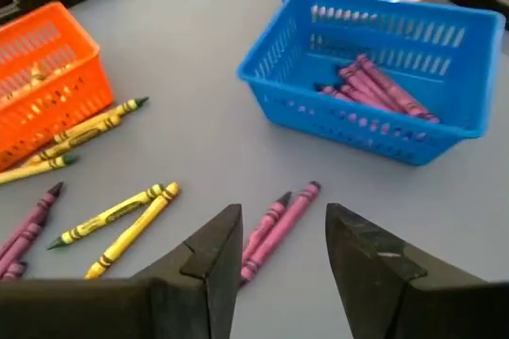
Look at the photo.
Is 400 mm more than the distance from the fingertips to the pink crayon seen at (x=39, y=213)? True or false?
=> True
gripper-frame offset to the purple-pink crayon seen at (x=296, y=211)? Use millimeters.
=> Measured from the fingertips in the tool frame, the purple-pink crayon seen at (x=296, y=211) lies 17 mm to the right, 43 mm down and 88 mm forward.
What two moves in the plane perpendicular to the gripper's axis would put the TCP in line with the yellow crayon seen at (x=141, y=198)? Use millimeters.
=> The alignment correction needed for the yellow crayon seen at (x=141, y=198) in the gripper's frame is 95 mm to the left and 45 mm down.
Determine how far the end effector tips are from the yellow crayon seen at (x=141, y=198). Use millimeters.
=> About 152 mm.
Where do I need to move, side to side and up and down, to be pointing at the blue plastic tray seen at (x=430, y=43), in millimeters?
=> 125 mm to the right and 64 mm up to line up with the blue plastic tray.
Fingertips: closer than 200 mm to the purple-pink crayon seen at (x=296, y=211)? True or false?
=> True
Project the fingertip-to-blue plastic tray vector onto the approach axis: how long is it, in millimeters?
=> 161 mm ahead.
